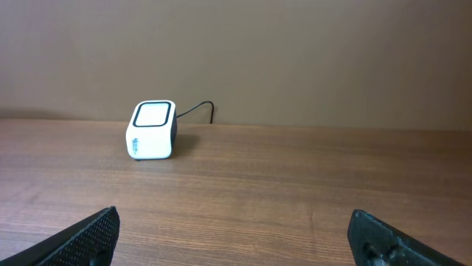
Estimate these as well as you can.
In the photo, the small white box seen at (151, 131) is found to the left of the gripper.
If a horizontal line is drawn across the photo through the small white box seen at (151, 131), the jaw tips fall below it.
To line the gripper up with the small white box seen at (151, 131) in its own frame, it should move 0.16 m to the left and 0.12 m down.
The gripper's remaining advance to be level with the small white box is 0.36 m.
